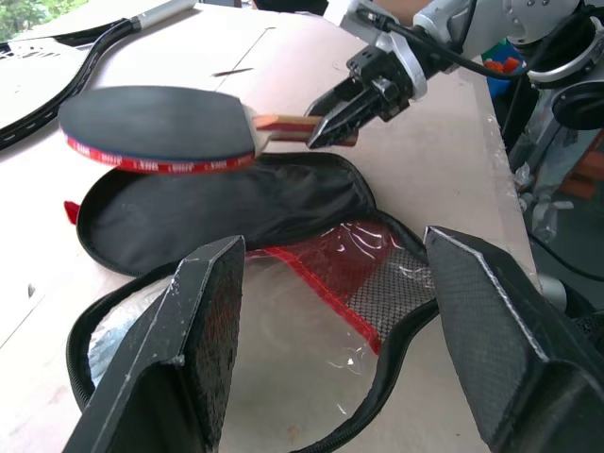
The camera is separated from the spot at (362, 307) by 27.9 centimetres.
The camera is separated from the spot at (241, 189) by 35.3 centimetres.
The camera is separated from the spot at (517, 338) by 6.0 centimetres.
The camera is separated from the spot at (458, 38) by 28.3 centimetres.
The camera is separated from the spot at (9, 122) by 41.4 centimetres.
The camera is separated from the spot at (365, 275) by 30.0 centimetres.
